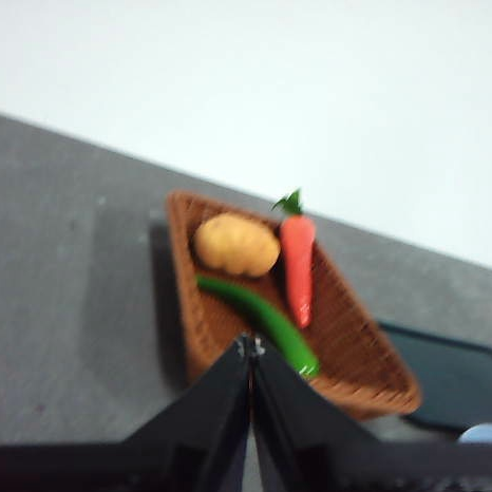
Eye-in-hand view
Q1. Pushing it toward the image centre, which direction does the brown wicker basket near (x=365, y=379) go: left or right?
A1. left

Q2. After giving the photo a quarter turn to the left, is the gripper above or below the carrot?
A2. below

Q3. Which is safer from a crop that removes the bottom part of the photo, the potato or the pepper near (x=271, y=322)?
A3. the potato

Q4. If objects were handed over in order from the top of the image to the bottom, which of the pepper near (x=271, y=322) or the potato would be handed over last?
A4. the pepper

